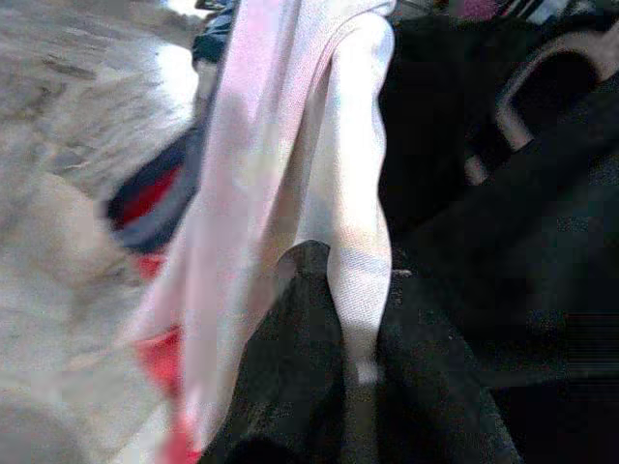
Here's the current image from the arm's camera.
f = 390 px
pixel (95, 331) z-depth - 75 cm.
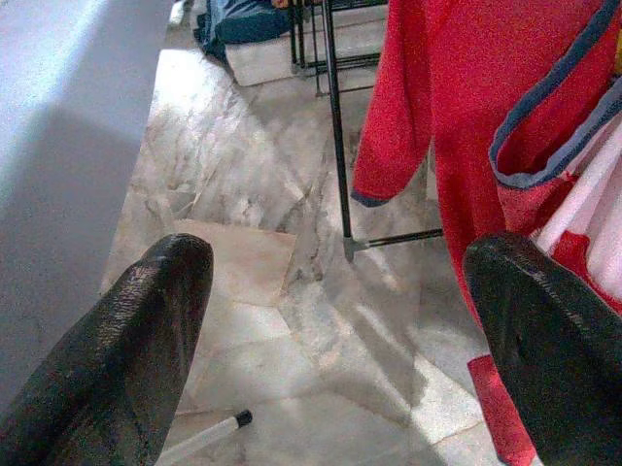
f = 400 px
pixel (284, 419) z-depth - 69 cm.
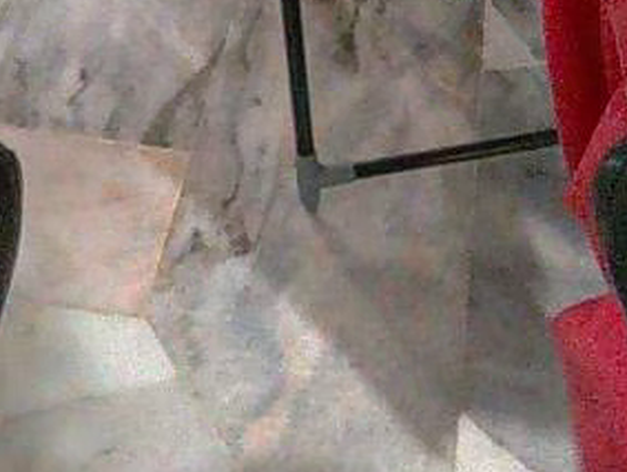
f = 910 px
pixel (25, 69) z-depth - 97 cm.
